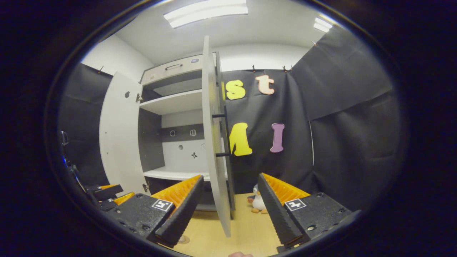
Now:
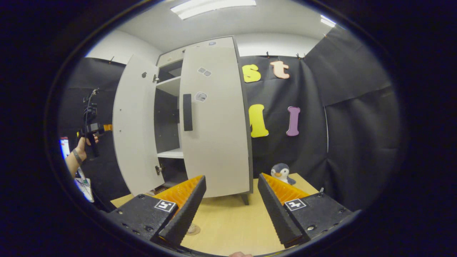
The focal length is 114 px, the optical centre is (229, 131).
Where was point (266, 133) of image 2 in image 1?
[250, 151]
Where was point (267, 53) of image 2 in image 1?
[253, 67]
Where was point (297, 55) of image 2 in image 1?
[283, 68]
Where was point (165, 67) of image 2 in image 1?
[149, 85]
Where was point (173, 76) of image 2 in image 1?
[157, 94]
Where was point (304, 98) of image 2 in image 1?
[289, 114]
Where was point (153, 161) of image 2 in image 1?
[140, 180]
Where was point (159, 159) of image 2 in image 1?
[145, 177]
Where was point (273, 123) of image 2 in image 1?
[256, 141]
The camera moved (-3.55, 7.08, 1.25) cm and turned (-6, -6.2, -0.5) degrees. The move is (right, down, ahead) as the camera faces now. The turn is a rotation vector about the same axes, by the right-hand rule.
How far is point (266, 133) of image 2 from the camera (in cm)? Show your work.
Match in image 1: (250, 151)
Lens distortion: small
Without the rotation = (250, 151) rotated by (6, 6.2, 0.5) degrees = (263, 139)
Parallax in y = 139 - 133 = 6 px, too small to triangulate
Depth ~ 92.0 cm
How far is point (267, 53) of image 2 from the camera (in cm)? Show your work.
Match in image 1: (253, 67)
Lens distortion: too large to triangulate
Depth ~ 95.4 cm
